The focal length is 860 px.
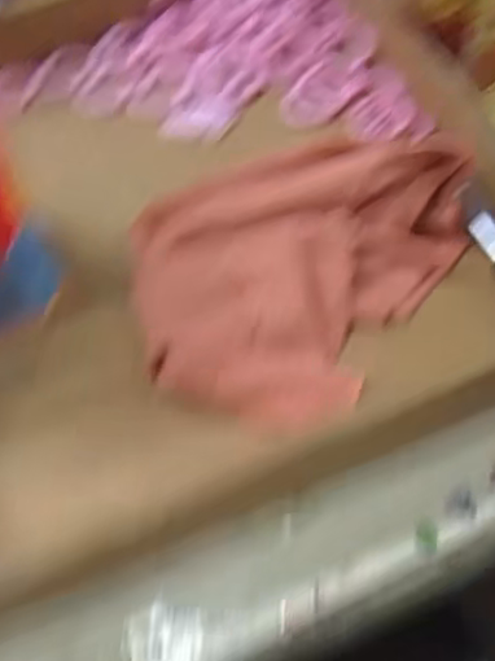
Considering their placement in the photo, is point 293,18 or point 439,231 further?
point 293,18

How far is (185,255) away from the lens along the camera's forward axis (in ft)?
1.595

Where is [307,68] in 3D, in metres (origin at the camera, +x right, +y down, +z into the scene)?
(0.040, -0.176, 0.562)

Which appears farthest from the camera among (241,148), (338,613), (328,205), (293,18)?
(293,18)

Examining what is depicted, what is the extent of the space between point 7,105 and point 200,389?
0.265m

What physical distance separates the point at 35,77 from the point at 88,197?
119 mm

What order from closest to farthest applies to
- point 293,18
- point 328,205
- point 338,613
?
1. point 338,613
2. point 328,205
3. point 293,18

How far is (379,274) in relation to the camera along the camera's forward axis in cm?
46.9

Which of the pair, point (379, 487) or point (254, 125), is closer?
point (379, 487)

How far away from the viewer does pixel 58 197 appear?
53.2 centimetres

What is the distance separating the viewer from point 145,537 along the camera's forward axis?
1.351 ft

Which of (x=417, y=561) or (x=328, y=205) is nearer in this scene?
(x=417, y=561)

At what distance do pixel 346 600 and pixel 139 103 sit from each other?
1.136 ft

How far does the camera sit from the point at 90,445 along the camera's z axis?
1.475 feet

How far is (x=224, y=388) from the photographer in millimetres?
449

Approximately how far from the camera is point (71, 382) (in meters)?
0.479

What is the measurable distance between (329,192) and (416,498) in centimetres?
17.0

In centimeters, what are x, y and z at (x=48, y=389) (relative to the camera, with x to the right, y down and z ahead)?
(-10.6, 3.1, 47.5)

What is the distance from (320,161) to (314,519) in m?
0.200

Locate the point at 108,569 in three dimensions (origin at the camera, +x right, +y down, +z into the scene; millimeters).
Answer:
(-62, 108, 405)

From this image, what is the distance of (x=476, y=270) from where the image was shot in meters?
0.470

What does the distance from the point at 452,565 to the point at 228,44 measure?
0.369 metres

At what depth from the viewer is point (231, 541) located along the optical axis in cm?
42.1
